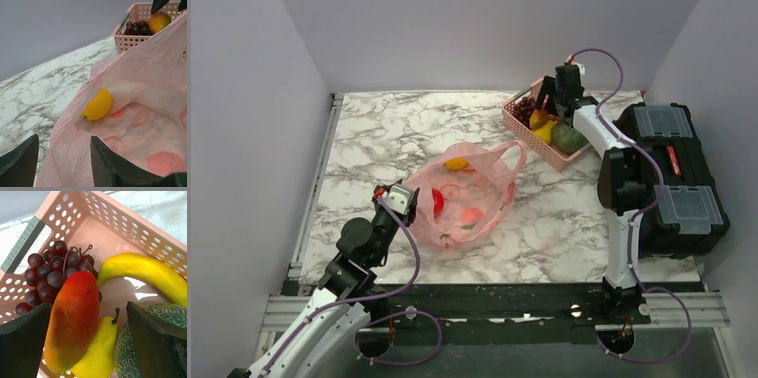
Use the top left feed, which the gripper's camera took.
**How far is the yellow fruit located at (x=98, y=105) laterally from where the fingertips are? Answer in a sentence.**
The lateral move that lines the hand up with the yellow fruit located at (x=98, y=105) is 64 mm right.

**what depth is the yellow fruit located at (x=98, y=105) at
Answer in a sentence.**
In this image, the depth of the yellow fruit located at (x=98, y=105) is roughly 410 mm.

